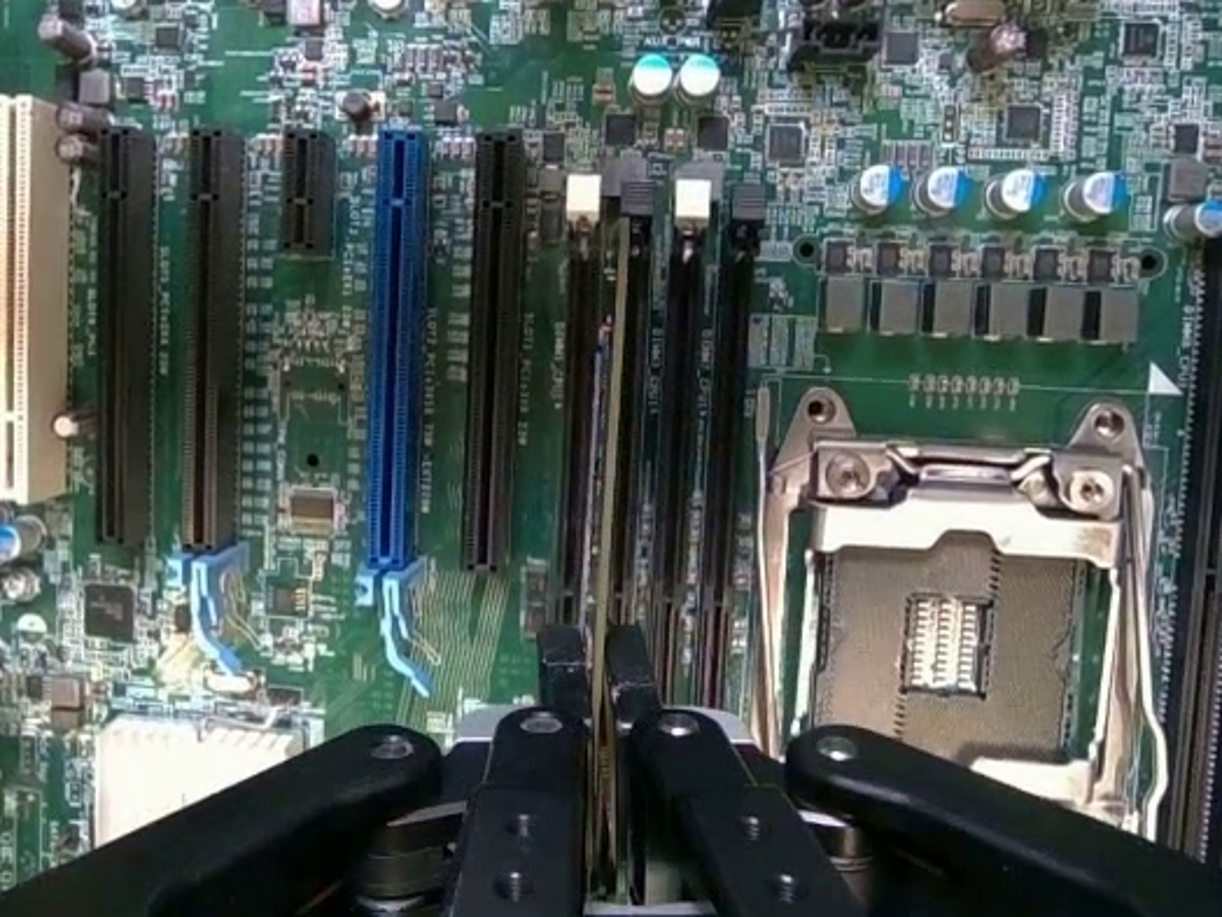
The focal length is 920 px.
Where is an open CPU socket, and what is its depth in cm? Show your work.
Pixel: (950, 628)
Opposite edges: (764, 600), (1148, 619)
Apparent size = √((1148 - 764)² + (619 - 600)²) = 384 px
Physical size ≈ 7.4 cm
Distance from the camera = focal length × physical size / apparent size = 920 × 7.4 / 384 = 17.7 cm
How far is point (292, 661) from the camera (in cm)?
20.3
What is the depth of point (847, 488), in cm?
18.2
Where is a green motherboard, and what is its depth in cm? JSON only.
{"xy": [311, 432], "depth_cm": 20.0}
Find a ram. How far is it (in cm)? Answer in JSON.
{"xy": [609, 407], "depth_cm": 18.6}
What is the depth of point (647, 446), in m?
0.189
